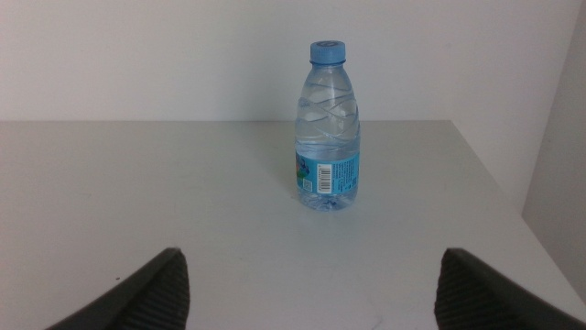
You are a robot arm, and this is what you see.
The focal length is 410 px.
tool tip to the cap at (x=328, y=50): 26.5cm
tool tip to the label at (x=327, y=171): 26.8cm
